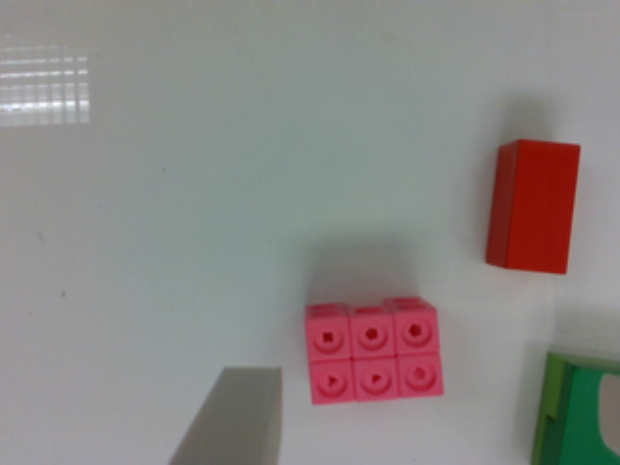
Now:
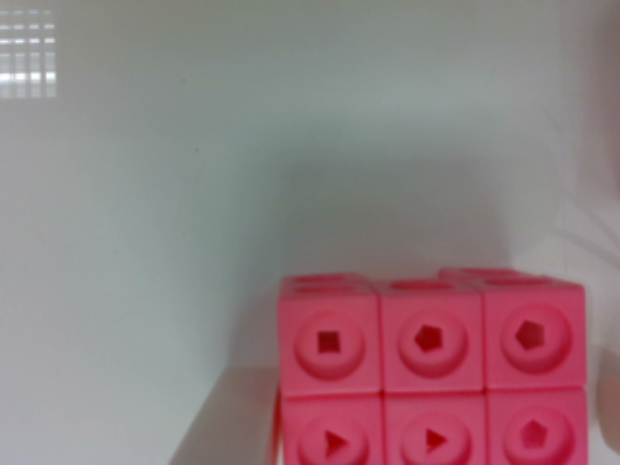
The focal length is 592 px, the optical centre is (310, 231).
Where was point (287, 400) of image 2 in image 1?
[311, 362]
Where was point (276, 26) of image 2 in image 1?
[296, 182]
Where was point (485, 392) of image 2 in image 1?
[396, 356]
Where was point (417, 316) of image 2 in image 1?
[366, 324]
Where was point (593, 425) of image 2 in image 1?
[465, 373]
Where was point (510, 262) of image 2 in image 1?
[419, 292]
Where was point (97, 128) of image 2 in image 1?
[211, 236]
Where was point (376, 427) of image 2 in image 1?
[350, 372]
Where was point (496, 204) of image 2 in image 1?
[410, 264]
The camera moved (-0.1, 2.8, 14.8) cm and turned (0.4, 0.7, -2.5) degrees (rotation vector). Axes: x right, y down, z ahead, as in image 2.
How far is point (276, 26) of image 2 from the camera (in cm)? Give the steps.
Same point in image 1: (296, 182)
Lens distortion: small
With the camera's turn undone = (296, 182) rotated by (-0.4, -0.7, 2.5) degrees = (291, 185)
Shift in y = 185 - 26 = 159 px
Pixels from centre = 185 - 231 = -46 px
Depth = (focal length × move down - pixels from centre × move ahead) / shift = (592 × 2.8 - (-46) × 14.8) / 159 = (1657.6 - (-680.8)) / 159 = 2338.4 / 159 = 14.7 cm
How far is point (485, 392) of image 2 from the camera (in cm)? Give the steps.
Same point in image 1: (396, 356)
Lens distortion: small
With the camera's turn undone = (396, 356) rotated by (-0.4, -0.7, 2.5) degrees = (383, 364)
Shift in x = 383 - 485 = -102 px
Pixels from centre = 383 - 310 = 73 px
Depth = (focal length × move right - pixels from centre × move ahead) / shift = (592 × (-0.1) - 73 × 14.8) / (-102) = (-59.2 - 1080.4) / (-102) = -1139.6 / (-102) = 11.2 cm
